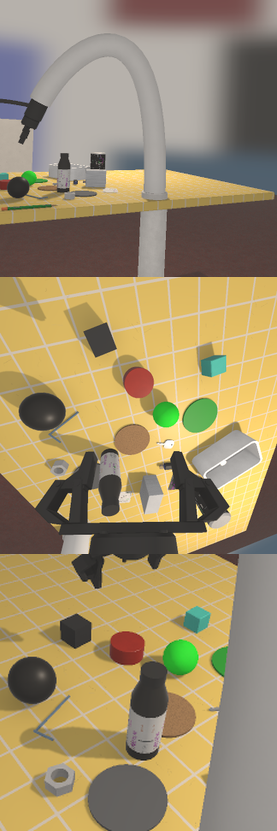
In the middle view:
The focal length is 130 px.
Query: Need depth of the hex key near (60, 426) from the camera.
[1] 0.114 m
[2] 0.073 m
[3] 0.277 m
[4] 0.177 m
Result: 3
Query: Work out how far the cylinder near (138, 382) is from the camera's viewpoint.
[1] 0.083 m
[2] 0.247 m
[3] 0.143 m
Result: 2
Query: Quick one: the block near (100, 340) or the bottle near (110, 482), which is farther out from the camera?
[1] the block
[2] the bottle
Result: 2
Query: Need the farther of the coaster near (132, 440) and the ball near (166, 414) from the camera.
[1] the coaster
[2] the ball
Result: 1
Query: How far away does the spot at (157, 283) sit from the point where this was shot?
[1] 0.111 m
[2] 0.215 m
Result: 2
